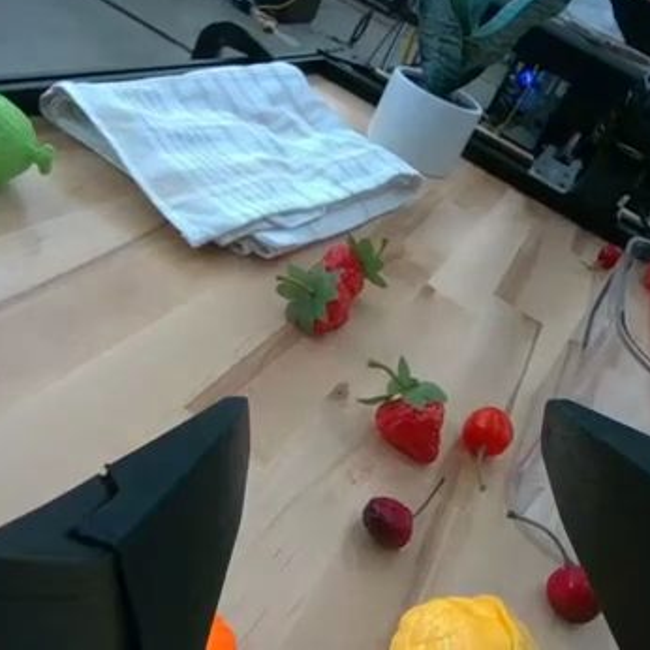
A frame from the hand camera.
Should the camera pan left to bring the yellow fruit near (448, 622) to the centre of the shot?
(1) yes
(2) no
Answer: 2
If you stood in front of the camera looking at it, would the yellow fruit near (448, 622) be on your left?
(1) no
(2) yes
Answer: 2
